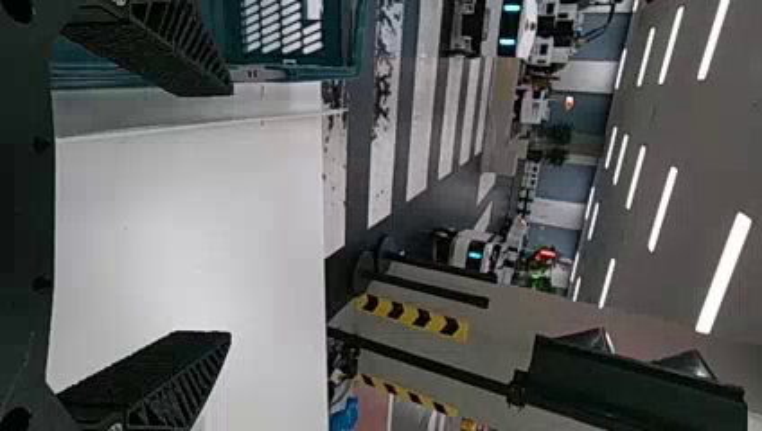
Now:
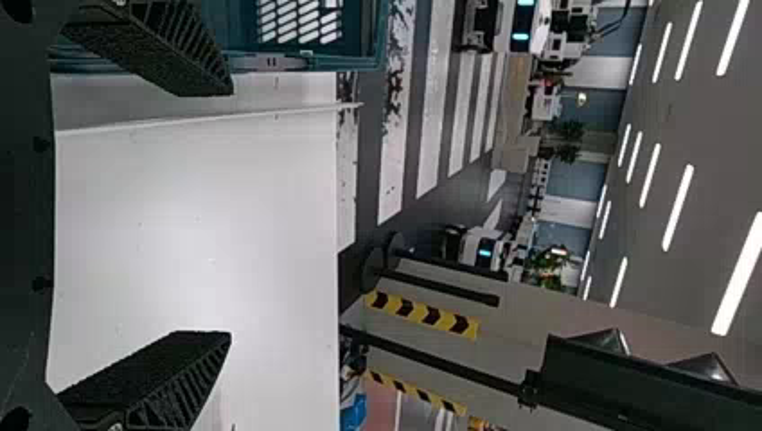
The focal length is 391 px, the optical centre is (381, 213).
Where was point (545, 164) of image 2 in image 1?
[534, 167]
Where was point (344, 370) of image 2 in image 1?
[335, 374]
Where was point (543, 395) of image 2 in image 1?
[531, 395]
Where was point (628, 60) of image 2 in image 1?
[613, 64]
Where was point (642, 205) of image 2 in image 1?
[629, 207]
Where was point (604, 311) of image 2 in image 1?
[592, 311]
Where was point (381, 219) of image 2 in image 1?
[371, 223]
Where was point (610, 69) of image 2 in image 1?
[596, 73]
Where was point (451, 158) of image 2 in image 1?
[441, 162]
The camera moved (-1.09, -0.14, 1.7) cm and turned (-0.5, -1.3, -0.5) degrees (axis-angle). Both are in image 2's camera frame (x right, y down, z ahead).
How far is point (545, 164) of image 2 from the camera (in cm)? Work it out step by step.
Match in image 1: (534, 167)
Lens distortion: small
Corrected for the turn = (534, 167) rotated by (0.5, 1.3, 0.5) degrees = (545, 164)
Disparity in x = 545 - 545 = 0 px, too small to triangulate
Depth by eye ≈ 1434.1 cm
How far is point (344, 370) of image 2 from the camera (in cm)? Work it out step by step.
Match in image 1: (335, 374)
Lens distortion: small
Corrected for the turn = (335, 374) rotated by (0.5, 1.3, 0.5) degrees = (343, 369)
Disparity in x = 343 - 344 = -1 px, too small to triangulate
Depth by eye ≈ 254.7 cm
